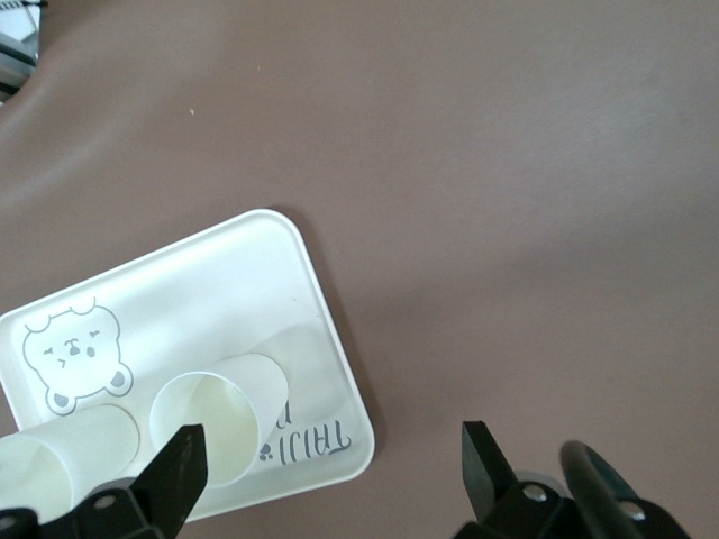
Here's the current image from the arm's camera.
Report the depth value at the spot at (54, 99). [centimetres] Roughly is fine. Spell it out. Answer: thirty-seven centimetres
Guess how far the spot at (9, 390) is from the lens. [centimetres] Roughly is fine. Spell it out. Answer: thirty-nine centimetres
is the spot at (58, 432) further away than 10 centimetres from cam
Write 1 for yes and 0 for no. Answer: 1
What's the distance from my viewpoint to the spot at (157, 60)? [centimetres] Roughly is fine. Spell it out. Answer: thirty-five centimetres
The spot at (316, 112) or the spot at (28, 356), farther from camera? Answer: the spot at (28, 356)
